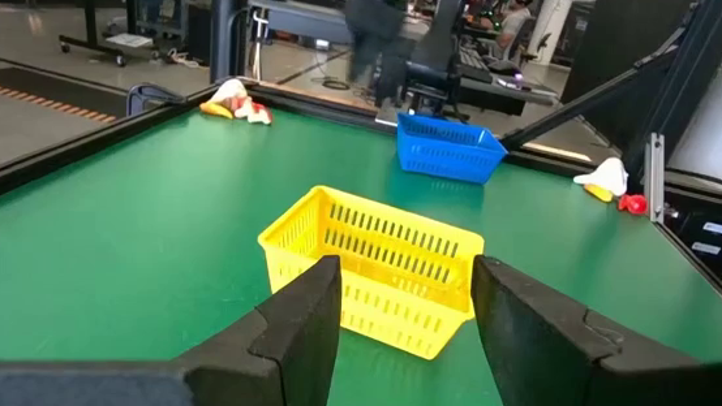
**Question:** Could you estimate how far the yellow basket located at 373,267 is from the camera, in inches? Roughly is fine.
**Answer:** Roughly 15 in from the viewpoint.

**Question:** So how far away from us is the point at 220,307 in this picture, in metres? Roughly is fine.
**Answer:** The point at 220,307 sits about 0.32 m away.

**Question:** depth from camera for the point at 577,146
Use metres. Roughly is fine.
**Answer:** 0.85 m.

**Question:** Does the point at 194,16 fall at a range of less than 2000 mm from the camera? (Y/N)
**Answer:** N

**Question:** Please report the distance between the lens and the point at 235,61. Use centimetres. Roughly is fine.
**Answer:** Depth: 96 cm.

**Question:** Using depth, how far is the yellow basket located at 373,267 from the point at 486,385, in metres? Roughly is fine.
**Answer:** ~0.14 m

